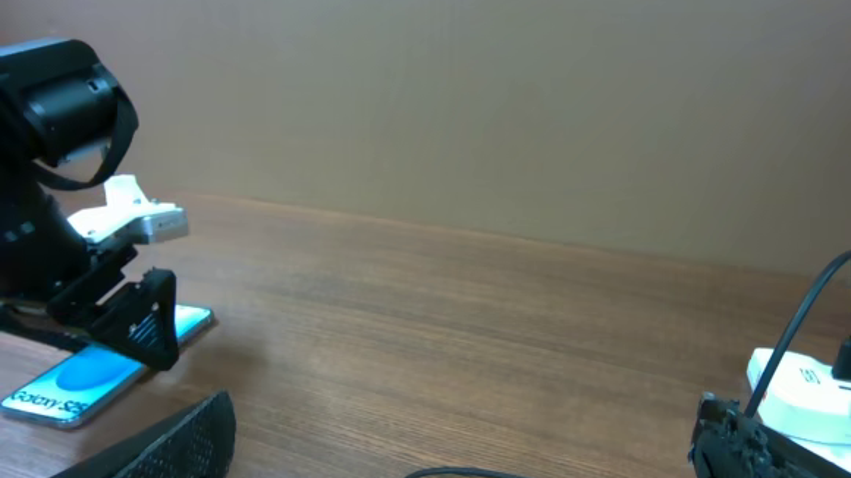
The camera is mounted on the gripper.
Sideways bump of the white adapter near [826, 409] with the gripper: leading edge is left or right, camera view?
Right.

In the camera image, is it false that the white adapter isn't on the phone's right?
Yes.

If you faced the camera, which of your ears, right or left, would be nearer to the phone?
Right.

